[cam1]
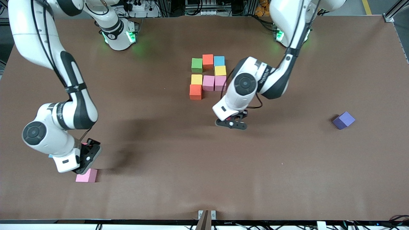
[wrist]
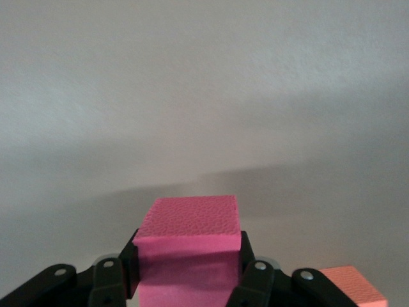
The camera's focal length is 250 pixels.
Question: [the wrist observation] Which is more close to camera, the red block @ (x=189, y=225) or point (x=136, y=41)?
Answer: red block @ (x=189, y=225)

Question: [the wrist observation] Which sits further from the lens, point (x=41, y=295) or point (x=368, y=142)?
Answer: point (x=368, y=142)

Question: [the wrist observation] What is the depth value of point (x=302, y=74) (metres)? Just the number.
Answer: 0.264

